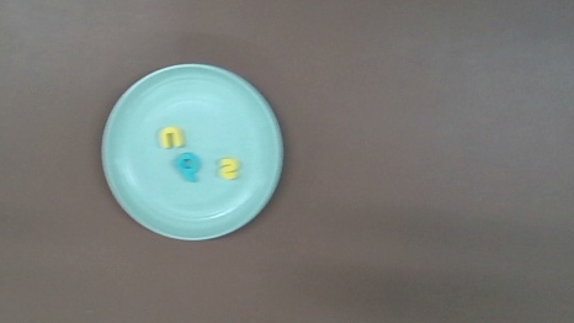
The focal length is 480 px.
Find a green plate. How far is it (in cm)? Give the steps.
Location: (191, 136)
Edges: (102, 152), (282, 152)
Size in pixels = 282 − 102 = 180 px
Physical size ≈ 20.3 cm
Depth = focal length × physical size / size in pixels = 480 × 20.3 / 180 = 54.1 cm
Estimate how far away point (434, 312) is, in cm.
57.3
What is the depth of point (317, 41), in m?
0.533
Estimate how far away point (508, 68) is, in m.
0.528
